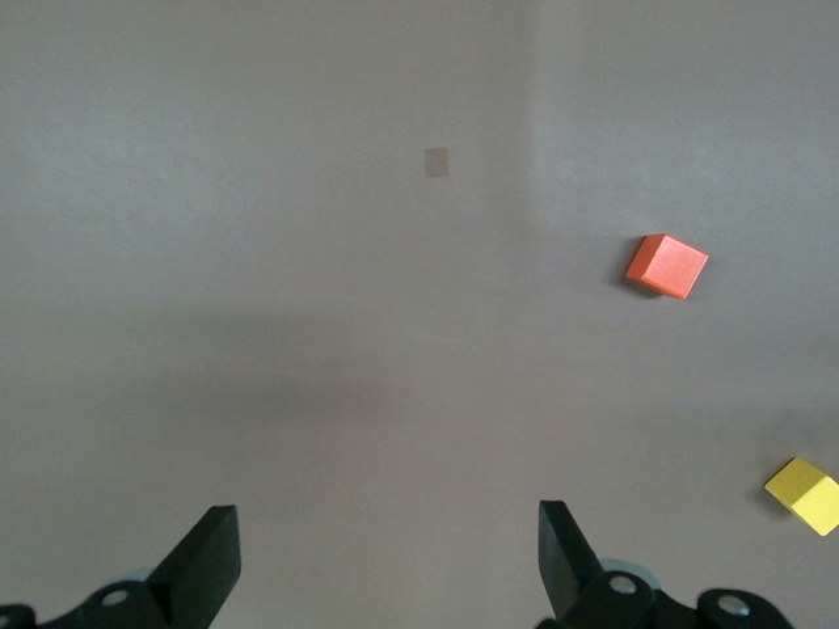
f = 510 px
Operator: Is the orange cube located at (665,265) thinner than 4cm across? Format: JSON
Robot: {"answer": false}
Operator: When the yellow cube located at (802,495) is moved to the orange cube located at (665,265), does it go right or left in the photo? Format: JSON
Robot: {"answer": "left"}
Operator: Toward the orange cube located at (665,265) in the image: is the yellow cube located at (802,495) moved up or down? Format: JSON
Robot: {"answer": "up"}
